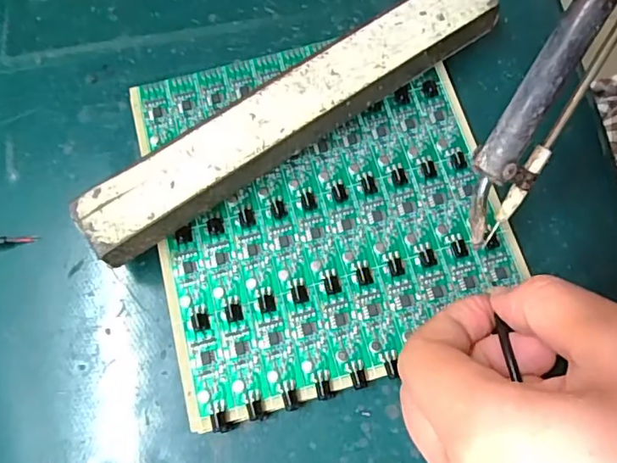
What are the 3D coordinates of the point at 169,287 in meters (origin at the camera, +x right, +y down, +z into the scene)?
(-0.056, 0.023, 0.218)

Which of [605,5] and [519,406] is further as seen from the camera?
[605,5]

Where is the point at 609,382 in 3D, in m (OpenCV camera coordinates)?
(0.078, 0.039, 0.133)

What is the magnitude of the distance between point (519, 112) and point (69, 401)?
20.0 centimetres

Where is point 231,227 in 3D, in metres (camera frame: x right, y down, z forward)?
(-0.032, -0.002, 0.224)

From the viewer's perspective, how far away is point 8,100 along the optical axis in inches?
10.19

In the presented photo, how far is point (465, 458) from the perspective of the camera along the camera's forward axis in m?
0.133

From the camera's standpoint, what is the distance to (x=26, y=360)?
0.725 feet

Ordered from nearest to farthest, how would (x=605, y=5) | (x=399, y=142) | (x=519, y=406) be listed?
(x=519, y=406)
(x=605, y=5)
(x=399, y=142)

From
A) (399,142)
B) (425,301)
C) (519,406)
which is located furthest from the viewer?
(399,142)

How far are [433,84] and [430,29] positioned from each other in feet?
0.081

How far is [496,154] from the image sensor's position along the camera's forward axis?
0.177 m

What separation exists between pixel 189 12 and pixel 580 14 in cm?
18.5

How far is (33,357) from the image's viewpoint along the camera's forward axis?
221mm

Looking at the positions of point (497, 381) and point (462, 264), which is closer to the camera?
point (497, 381)

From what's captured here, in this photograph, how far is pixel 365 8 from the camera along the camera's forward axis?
263 mm

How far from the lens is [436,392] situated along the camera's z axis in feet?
0.491

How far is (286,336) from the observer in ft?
0.683

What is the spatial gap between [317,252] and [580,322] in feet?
0.339

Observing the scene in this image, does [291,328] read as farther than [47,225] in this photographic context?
No

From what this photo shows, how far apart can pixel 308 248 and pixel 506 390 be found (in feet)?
0.338

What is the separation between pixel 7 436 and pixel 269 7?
22.2 centimetres

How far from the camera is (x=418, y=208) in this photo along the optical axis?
0.221 m
